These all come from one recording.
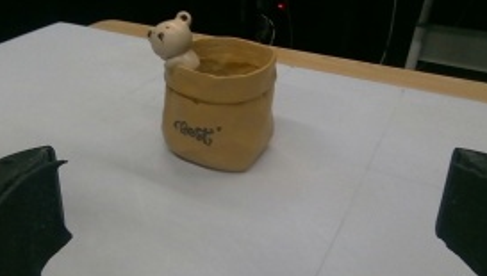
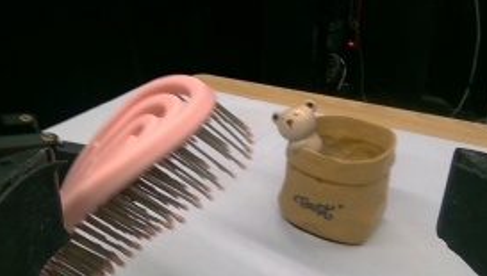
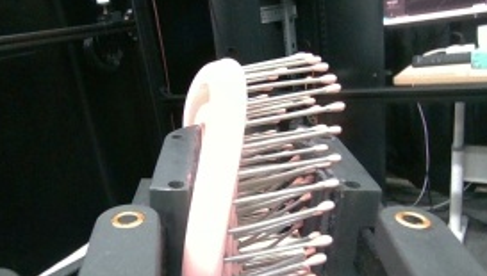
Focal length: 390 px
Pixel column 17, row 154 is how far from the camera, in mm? about 1177 millimetres
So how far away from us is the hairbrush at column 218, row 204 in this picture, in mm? about 75 millimetres
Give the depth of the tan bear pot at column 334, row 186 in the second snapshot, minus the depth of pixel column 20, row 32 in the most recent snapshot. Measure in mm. -892 millimetres
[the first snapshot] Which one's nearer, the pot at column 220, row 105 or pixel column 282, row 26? the pot at column 220, row 105
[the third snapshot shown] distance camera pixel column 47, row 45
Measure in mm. about 1202 millimetres
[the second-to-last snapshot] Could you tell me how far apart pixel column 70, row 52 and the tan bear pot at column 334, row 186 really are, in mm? about 1201 millimetres
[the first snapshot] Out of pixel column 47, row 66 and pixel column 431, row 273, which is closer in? pixel column 431, row 273
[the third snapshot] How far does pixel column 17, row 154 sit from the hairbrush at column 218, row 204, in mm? about 1314 millimetres
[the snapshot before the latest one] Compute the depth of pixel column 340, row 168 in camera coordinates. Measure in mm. about 266 millimetres
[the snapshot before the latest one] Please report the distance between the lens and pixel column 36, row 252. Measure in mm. about 74 millimetres
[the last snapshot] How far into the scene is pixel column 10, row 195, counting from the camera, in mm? about 1165 millimetres
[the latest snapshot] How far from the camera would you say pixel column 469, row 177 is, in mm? about 1598 millimetres
